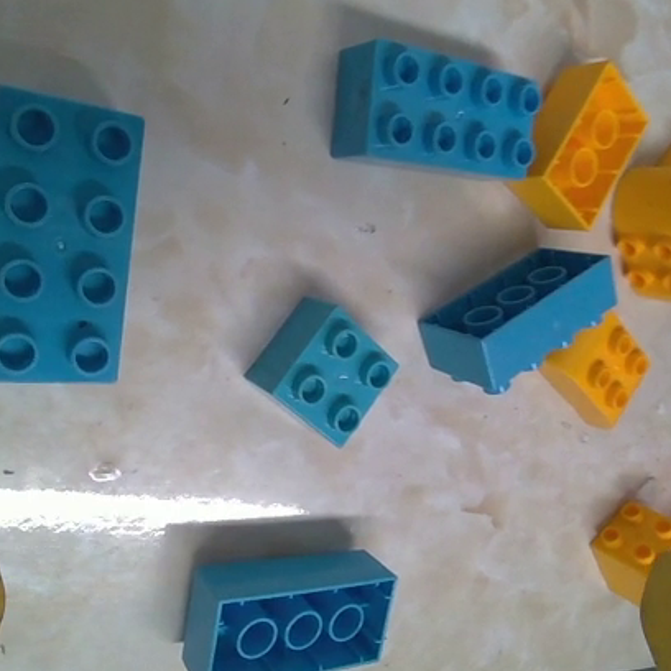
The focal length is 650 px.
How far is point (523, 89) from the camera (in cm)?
19.7
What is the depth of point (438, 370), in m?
0.235
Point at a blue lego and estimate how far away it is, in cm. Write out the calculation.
Position in the image: (63, 155)
Endpoints: (41, 380), (69, 100)
Size in pixels = √((69 - 41)² + (380 - 100)²) = 281 px
True size ≈ 6.2 cm
Distance from the camera = focal length · true size / size in pixels = 650 · 6.2 / 281 = 14.3 cm
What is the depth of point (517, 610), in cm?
28.9
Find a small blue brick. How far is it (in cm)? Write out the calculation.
Position in the image: (319, 367)
Endpoints: (278, 331), (372, 402)
Size in pixels = √((372 - 278)² + (402 - 331)²) = 118 px
True size ≈ 3.6 cm
Distance from the camera = focal length · true size / size in pixels = 650 · 3.6 / 118 = 19.8 cm
